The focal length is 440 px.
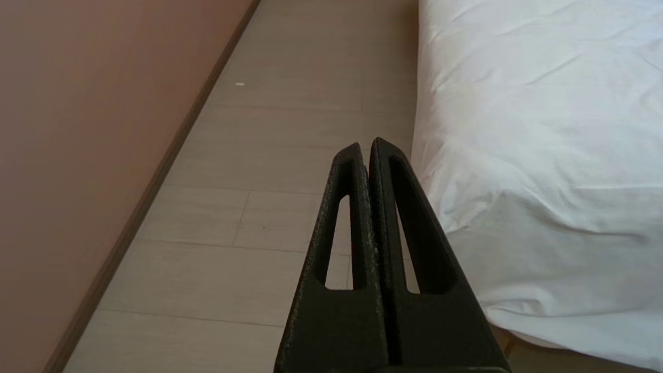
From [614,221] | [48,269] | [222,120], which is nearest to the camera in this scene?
[614,221]

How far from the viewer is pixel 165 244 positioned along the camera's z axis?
1.12 m

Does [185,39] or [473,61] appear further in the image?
[185,39]

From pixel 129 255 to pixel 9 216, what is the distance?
1.200 feet

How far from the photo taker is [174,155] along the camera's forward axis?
1.35 metres

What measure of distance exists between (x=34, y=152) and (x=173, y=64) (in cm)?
61.0

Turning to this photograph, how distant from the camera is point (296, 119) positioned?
59.54 inches

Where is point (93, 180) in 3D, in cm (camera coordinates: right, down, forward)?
(-53.1, -1.5, 98.1)

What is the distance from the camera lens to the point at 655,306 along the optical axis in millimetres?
556

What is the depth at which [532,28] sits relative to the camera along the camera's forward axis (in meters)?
0.67

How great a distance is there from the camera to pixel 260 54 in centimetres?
183.5

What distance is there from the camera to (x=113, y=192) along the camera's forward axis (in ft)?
3.48

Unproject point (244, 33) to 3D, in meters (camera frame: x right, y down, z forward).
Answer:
(-0.391, -0.688, 1.968)

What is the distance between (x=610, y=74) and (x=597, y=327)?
330mm

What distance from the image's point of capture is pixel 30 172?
0.80 m

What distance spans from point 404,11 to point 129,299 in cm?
176.8

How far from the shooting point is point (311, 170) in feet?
4.35

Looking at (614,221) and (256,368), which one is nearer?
(614,221)

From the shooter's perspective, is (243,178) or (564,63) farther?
(243,178)

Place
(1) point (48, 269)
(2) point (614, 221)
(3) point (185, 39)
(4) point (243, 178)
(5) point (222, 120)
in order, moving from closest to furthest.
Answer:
(2) point (614, 221) < (1) point (48, 269) < (4) point (243, 178) < (3) point (185, 39) < (5) point (222, 120)

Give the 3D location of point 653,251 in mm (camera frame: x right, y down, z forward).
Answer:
(365, 74, 504)

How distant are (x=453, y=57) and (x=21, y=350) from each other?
35.49 inches

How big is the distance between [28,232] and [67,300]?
191 mm
